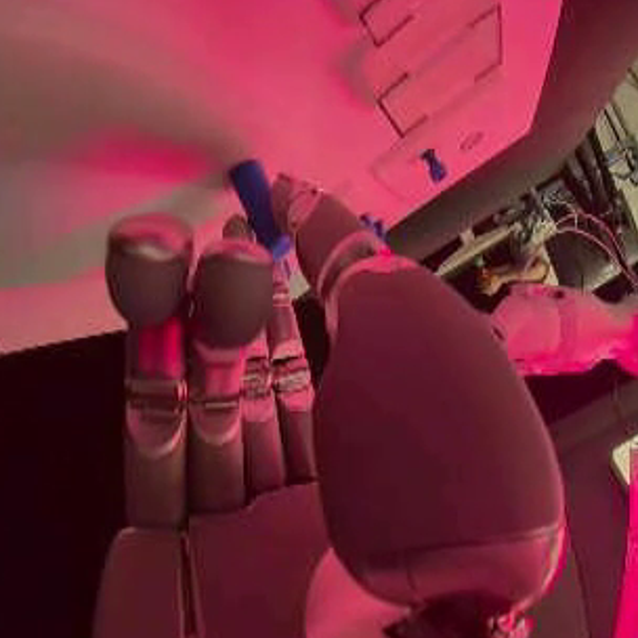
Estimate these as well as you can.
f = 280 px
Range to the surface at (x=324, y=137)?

14.1 cm

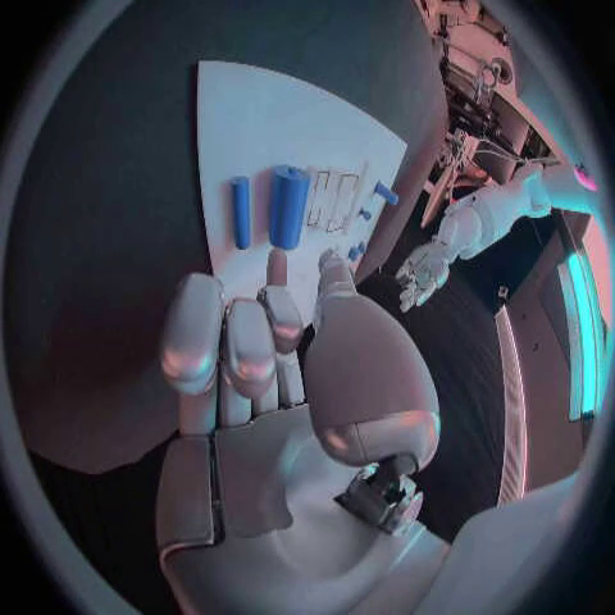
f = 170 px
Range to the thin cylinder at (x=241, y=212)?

12.0 cm

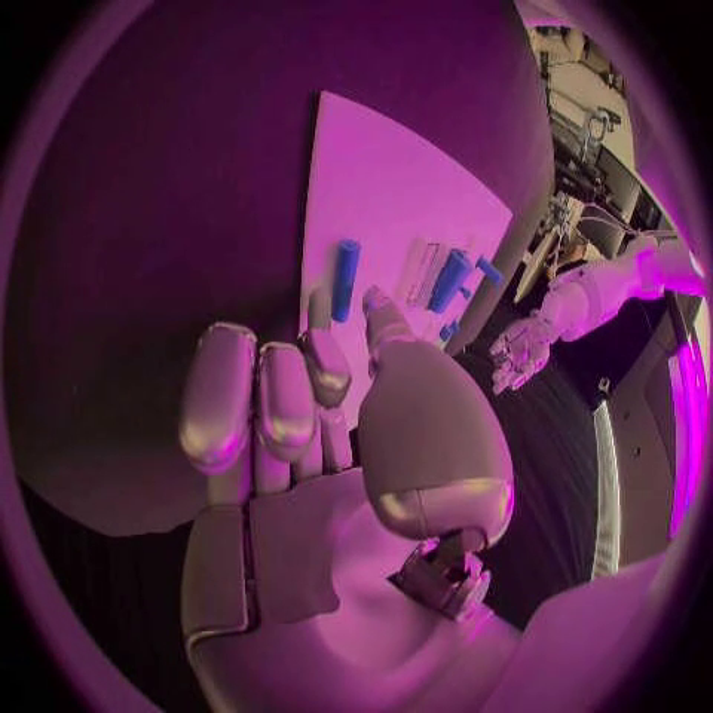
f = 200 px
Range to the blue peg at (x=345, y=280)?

13.2 cm

